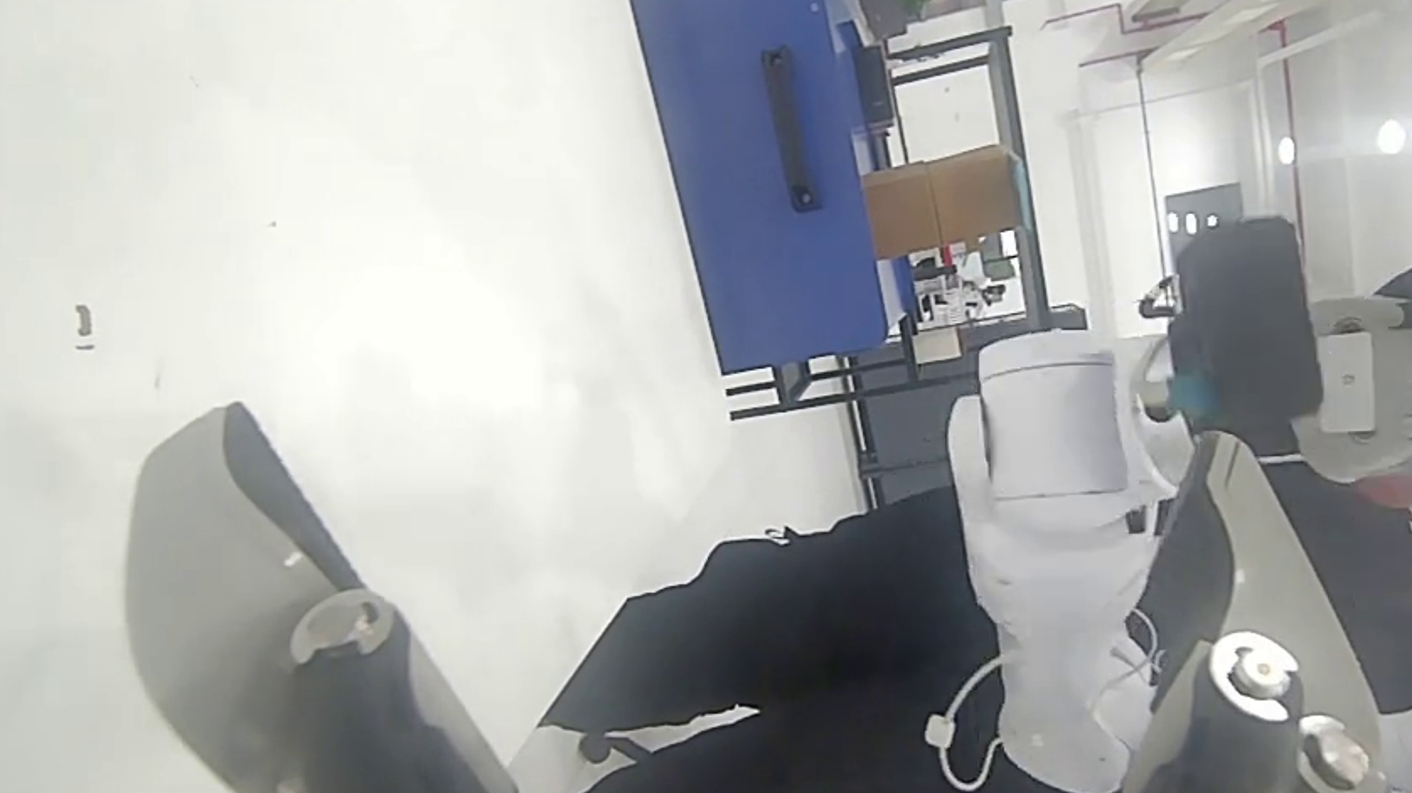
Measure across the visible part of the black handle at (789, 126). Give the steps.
Actual size ≈ 13.9 cm
Opposite edges: (773, 48), (806, 210)
Size in pixels = √((806 - 773)² + (210 - 48)²) = 165 px
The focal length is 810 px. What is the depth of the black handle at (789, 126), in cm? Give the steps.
Distance = focal length × actual size / size in pixels = 810 × 13.9 / 165 = 68.2 cm
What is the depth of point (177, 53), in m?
0.236
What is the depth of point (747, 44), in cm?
69.7
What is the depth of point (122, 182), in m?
0.212
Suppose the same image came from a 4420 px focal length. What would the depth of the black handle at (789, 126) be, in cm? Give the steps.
Distance = focal length × actual size / size in pixels = 4420 × 13.9 / 165 = 372.4 cm
